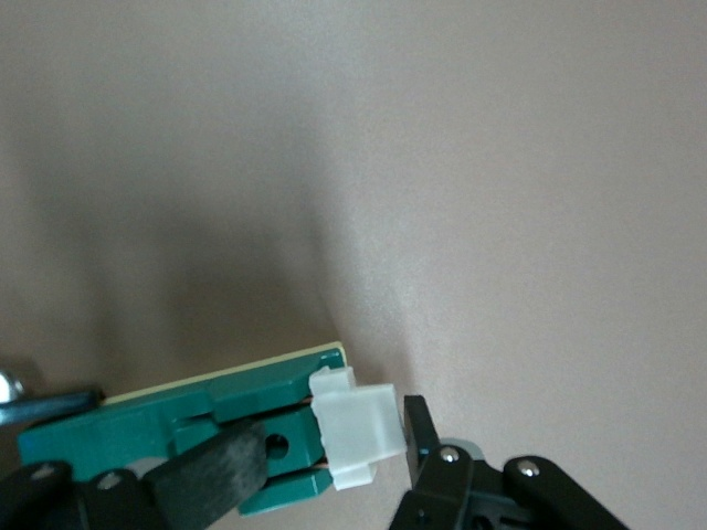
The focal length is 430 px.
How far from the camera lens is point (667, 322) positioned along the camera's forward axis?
0.207 meters

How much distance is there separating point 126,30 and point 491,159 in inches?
6.76

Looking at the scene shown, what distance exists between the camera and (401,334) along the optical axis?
0.637 feet

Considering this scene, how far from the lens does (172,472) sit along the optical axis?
0.109 metres

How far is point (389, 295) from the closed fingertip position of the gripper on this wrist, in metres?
0.061

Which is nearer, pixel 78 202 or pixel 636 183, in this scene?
pixel 78 202

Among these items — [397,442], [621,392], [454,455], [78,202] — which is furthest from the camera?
[621,392]

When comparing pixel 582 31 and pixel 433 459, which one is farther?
pixel 582 31

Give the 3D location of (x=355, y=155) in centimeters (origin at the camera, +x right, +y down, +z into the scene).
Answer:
(-0.1, -5.0, 19.3)

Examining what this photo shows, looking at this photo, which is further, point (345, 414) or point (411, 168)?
point (411, 168)

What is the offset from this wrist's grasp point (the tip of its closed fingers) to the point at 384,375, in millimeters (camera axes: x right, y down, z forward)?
(24, -10, 30)

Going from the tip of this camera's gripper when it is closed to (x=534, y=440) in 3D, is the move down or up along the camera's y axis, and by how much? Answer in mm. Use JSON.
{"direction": "down", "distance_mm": 22}

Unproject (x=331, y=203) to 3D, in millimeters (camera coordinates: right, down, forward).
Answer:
(-11, -28, 192)

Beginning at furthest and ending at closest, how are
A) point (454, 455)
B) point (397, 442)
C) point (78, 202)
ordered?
point (78, 202), point (397, 442), point (454, 455)

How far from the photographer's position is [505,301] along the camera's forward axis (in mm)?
199

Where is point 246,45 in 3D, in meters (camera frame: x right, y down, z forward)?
(-0.049, -0.098, 0.189)

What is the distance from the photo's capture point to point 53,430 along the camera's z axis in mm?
151

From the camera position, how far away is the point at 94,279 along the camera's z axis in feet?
0.593

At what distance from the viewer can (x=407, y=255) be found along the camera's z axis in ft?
0.640

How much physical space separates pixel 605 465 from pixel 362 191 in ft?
0.573

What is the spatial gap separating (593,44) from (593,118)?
0.036 meters

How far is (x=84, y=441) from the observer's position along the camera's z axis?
0.495 feet

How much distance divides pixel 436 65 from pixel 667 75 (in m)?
0.117

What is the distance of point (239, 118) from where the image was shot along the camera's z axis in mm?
188

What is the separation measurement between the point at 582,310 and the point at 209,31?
21.4cm

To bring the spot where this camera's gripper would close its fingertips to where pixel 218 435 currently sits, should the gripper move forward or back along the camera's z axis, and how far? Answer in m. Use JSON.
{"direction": "back", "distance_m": 0.034}

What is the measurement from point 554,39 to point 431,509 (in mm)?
213
